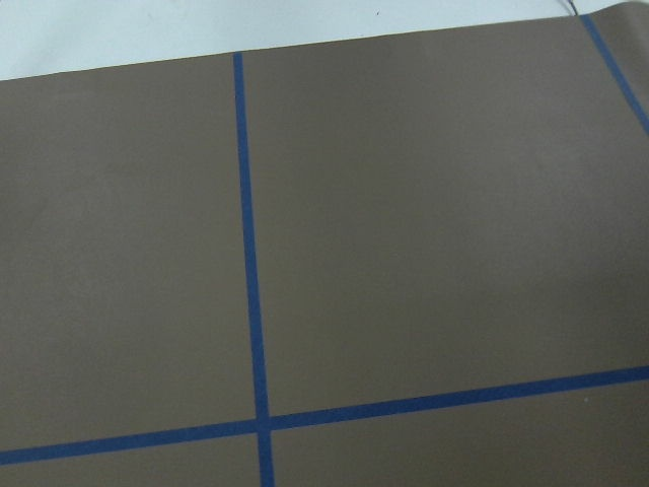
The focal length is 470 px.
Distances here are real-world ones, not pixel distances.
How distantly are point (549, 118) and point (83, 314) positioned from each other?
45.0cm

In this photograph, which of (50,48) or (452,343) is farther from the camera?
(50,48)

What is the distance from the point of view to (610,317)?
37.1 centimetres

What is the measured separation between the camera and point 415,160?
0.43 meters

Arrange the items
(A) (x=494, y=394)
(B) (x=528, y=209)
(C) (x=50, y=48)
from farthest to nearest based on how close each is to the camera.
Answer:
(C) (x=50, y=48), (B) (x=528, y=209), (A) (x=494, y=394)

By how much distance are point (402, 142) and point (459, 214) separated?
0.09m

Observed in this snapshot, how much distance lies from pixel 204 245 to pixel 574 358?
314 mm

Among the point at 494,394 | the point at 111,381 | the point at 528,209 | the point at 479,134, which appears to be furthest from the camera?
the point at 479,134

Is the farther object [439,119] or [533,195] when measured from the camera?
[439,119]

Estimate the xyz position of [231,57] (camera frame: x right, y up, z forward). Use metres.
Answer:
(-0.095, 0.193, 0.482)

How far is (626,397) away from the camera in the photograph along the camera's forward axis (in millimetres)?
345

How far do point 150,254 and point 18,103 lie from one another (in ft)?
0.74

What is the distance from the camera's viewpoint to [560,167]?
1.376 ft

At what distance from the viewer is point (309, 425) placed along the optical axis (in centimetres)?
35.3

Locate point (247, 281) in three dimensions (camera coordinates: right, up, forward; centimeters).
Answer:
(-6.5, -3.0, 39.8)

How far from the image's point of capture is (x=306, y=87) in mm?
466

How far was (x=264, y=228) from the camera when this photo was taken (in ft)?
1.36

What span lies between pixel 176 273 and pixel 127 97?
0.645 feet

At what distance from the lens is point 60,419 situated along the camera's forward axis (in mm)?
364

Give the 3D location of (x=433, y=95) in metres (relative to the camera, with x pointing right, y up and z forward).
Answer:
(0.105, 0.146, 0.456)

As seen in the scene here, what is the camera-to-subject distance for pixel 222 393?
1.205 feet

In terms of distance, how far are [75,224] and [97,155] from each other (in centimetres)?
7.2

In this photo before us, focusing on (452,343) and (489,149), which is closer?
(452,343)
